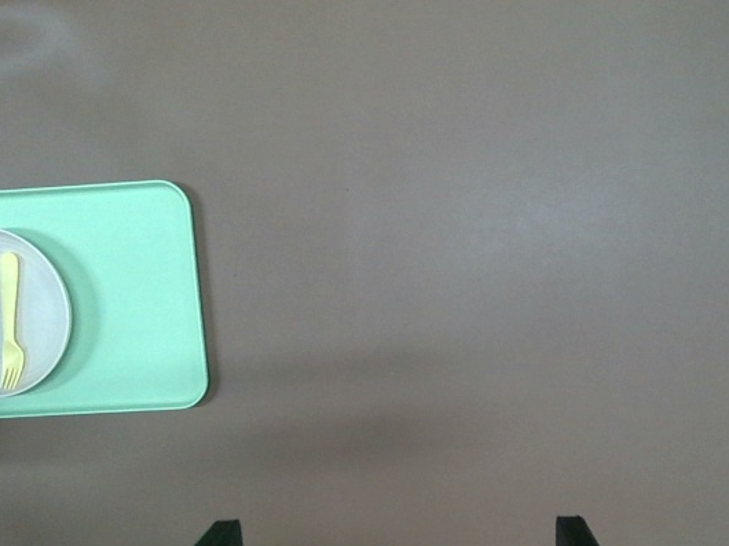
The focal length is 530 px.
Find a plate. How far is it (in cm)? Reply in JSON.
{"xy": [41, 303], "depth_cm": 62.2}
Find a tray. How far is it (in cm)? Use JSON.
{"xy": [118, 239], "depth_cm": 61.4}
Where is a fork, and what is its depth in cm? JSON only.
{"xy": [8, 264], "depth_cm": 61.5}
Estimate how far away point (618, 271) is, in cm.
59.9
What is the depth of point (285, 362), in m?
0.624
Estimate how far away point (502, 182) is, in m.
0.593
